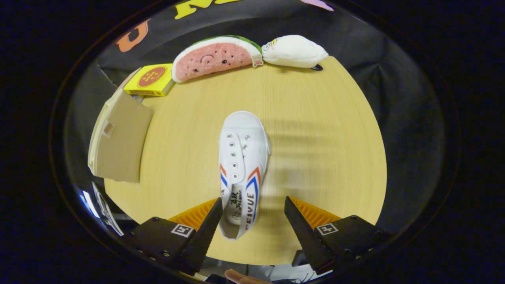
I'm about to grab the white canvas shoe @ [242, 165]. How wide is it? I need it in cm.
6.9 centimeters

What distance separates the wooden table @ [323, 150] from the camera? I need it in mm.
217 millimeters

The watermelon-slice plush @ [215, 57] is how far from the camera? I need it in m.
0.259 meters

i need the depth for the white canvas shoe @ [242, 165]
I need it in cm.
18.4 centimeters

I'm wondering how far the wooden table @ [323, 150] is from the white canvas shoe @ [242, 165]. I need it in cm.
15.4 centimeters

